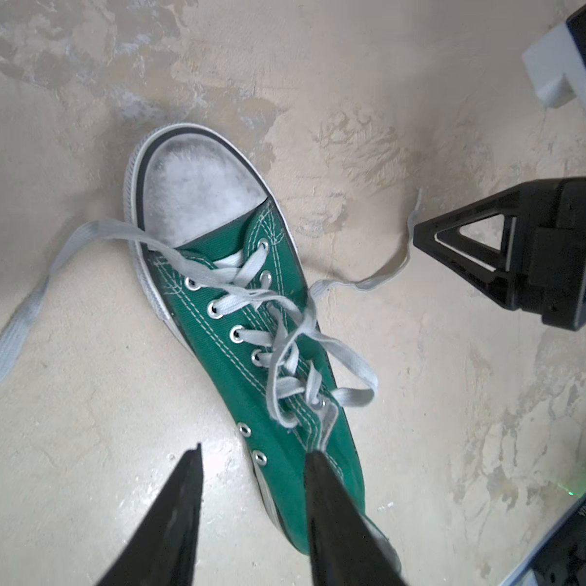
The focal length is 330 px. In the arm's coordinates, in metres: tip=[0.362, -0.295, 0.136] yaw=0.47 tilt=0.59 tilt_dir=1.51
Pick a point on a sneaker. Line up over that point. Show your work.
Sneaker: at (231, 296)
Spot straight below the gripper: (190, 375)
Gap right in the picture: about 0.015 m
Gap up in the picture: about 0.046 m
Picture right, in the arm's axes = (cos(yaw), sin(yaw)) = (cos(0.47), sin(0.47)) = (0.892, 0.453)
Picture up, in the arm's axes = (-sin(yaw), cos(yaw)) = (-0.453, 0.892)
Move = gap right * picture right + gap up * picture up = 0.015 * (0.892, 0.453) + 0.046 * (-0.453, 0.892) = (-0.007, 0.048) m
New position = tip + move = (0.362, -0.295) + (-0.007, 0.048) = (0.355, -0.247) m
Distance to move = sqrt((-0.007)^2 + 0.048^2) = 0.049 m
Lined up before the move (within 0.02 m)? 0.049 >= 0.02, so no
